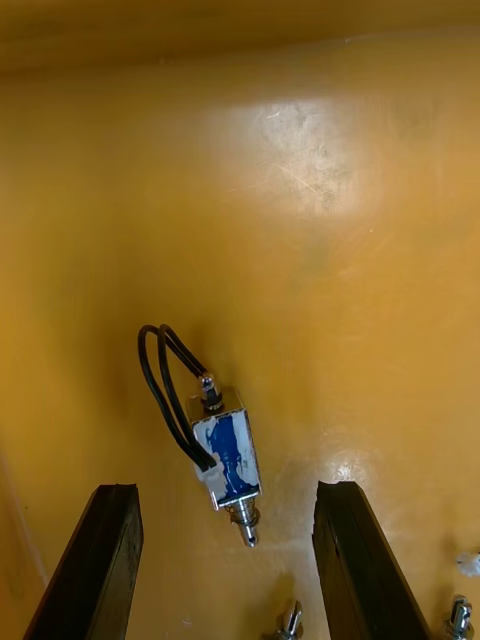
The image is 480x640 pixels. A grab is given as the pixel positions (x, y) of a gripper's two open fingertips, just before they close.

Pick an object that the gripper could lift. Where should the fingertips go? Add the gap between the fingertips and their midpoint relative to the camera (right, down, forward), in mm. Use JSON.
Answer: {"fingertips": [[112, 418], [236, 331]], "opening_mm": 44, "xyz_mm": [-16, 18, 108]}

